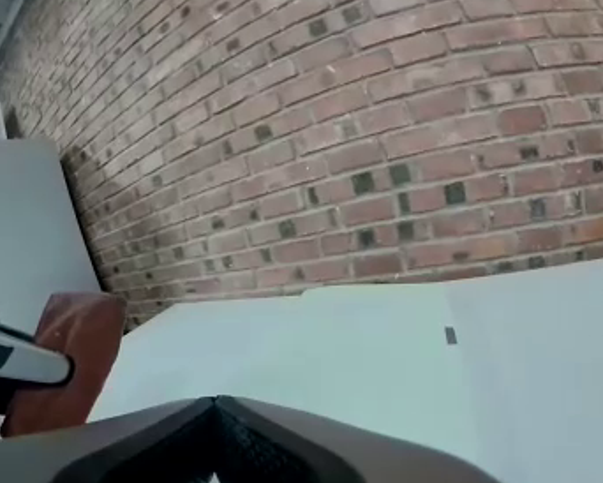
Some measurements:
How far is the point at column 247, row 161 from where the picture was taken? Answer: about 0.635 meters
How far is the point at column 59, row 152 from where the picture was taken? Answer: about 0.809 meters
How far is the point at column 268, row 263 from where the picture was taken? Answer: about 0.683 meters
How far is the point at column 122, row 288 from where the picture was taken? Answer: about 0.873 meters
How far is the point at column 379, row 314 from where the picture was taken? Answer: about 0.378 meters
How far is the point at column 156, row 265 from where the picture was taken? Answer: about 0.795 meters
